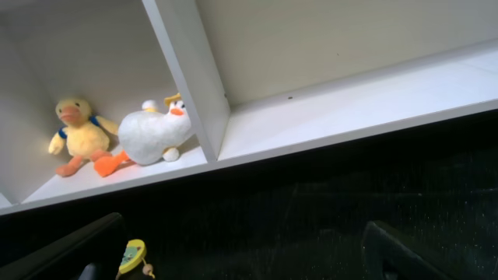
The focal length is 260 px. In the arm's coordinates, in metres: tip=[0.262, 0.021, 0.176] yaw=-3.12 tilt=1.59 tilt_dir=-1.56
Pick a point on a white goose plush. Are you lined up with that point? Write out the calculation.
White goose plush: pixel (156, 133)
Where the gripper would land, going straight down: below the image
Offset right in the image ≈ -0.140 m
Offset up in the image ≈ 0.229 m
Image right, in the arm's axes = (cos(yaw), sin(yaw)) = (cos(-3.12), sin(-3.12)) = (-1.000, -0.022)
Image up, in the arm's axes = (-sin(yaw), cos(yaw)) = (0.022, -1.000)
Move = offset right × image right + offset up × image up = -0.140 × (-1.000, -0.022) + 0.229 × (0.022, -1.000) = (0.145, -0.226) m
New position = tip + move = (0.262, 0.021) + (0.145, -0.226) = (0.407, -0.205) m
Length of the move = √(0.145² + (-0.226)²) = 0.269 m
Lined up (within 0.02 m)? 0.269 ≥ 0.02, so no
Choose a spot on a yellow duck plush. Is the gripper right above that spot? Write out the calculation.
Yellow duck plush: pixel (78, 136)
Where the gripper would land, going straight down: below the image
Offset right in the image ≈ -0.309 m
Offset up in the image ≈ 0.304 m
Image right, in the arm's axes = (cos(yaw), sin(yaw)) = (cos(-3.12), sin(-3.12)) = (-1.000, -0.022)
Image up, in the arm's axes = (-sin(yaw), cos(yaw)) = (0.022, -1.000)
Move = offset right × image right + offset up × image up = -0.309 × (-1.000, -0.022) + 0.304 × (0.022, -1.000) = (0.316, -0.297) m
New position = tip + move = (0.262, 0.021) + (0.316, -0.297) = (0.578, -0.276) m
Length of the move = √(0.316² + (-0.297)²) = 0.434 m
Lined up (within 0.02 m)? 0.434 ≥ 0.02, so no
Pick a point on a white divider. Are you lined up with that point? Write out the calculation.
White divider: pixel (187, 78)
Where the gripper would land, going straight down: below the image
Offset right in the image ≈ -0.065 m
Offset up in the image ≈ 0.205 m
Image right, in the arm's axes = (cos(yaw), sin(yaw)) = (cos(-3.12), sin(-3.12)) = (-1.000, -0.022)
Image up, in the arm's axes = (-sin(yaw), cos(yaw)) = (0.022, -1.000)
Move = offset right × image right + offset up × image up = -0.065 × (-1.000, -0.022) + 0.205 × (0.022, -1.000) = (0.070, -0.204) m
New position = tip + move = (0.262, 0.021) + (0.070, -0.204) = (0.332, -0.183) m
Length of the move = √(0.070² + (-0.204)²) = 0.216 m
Lined up (within 0.02 m)? 0.216 ≥ 0.02, so no
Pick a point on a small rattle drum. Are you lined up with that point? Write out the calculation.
Small rattle drum: pixel (133, 257)
Where the gripper would land, going straight down: below the image
Offset right in the image ≈ -0.200 m
Offset up in the image ≈ 0.142 m
Image right, in the arm's axes = (cos(yaw), sin(yaw)) = (cos(-3.12), sin(-3.12)) = (-1.000, -0.022)
Image up, in the arm's axes = (-sin(yaw), cos(yaw)) = (0.022, -1.000)
Move = offset right × image right + offset up × image up = -0.200 × (-1.000, -0.022) + 0.142 × (0.022, -1.000) = (0.203, -0.138) m
New position = tip + move = (0.262, 0.021) + (0.203, -0.138) = (0.465, -0.117) m
Length of the move = √(0.203² + (-0.138)²) = 0.245 m
Lined up (within 0.02 m)? 0.245 ≥ 0.02, so no
